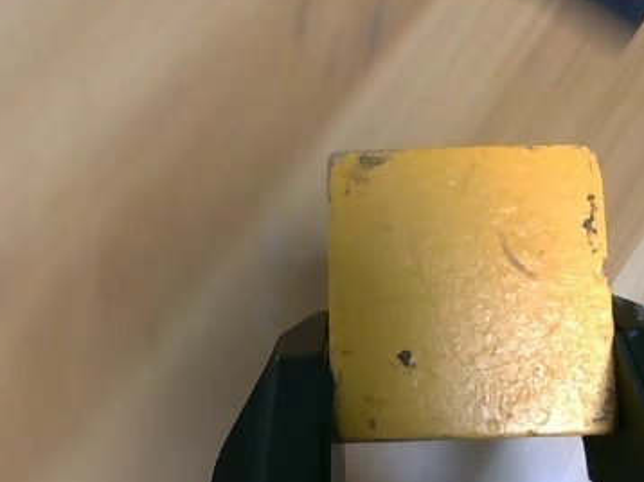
hey, quick one: which side does the yellow block at pixel (470, 297) need to scoot toward to be centred horizontally in the picture?
A. left
B. right
A. left
Would a finger opening of 90 mm be too small for the yellow block at pixel (470, 297)?
A. Yes
B. No
B. No
